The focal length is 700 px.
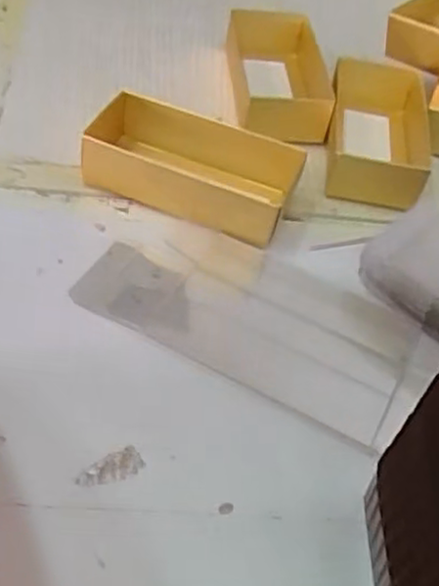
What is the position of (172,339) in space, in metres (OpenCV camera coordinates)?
(-0.023, 0.023, 0.335)

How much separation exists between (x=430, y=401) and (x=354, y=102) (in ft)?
1.020

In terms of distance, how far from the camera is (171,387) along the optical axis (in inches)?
12.38

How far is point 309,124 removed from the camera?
0.457 meters

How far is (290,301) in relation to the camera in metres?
0.366

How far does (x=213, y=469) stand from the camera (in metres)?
0.290

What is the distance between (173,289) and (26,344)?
0.080 meters

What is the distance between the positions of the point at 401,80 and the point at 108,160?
0.711ft

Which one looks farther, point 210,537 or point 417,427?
point 210,537

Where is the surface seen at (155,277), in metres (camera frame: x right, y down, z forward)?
(-0.034, -0.007, 0.364)

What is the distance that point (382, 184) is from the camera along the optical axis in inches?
16.48

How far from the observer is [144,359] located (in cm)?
32.6

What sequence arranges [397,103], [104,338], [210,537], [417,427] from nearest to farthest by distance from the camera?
[417,427]
[210,537]
[104,338]
[397,103]

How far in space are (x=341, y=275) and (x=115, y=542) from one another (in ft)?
0.641

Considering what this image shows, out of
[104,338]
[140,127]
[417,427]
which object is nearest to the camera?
[417,427]

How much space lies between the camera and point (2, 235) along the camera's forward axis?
1.212 ft

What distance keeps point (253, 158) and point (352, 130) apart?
0.400ft

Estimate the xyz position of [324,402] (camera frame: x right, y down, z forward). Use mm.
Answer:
(48, 51, 320)

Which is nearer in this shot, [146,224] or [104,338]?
[104,338]

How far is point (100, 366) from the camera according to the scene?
0.319 meters

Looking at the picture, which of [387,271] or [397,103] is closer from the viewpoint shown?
[387,271]

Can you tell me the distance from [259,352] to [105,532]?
11.5 centimetres

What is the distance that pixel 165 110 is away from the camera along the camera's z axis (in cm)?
42.0
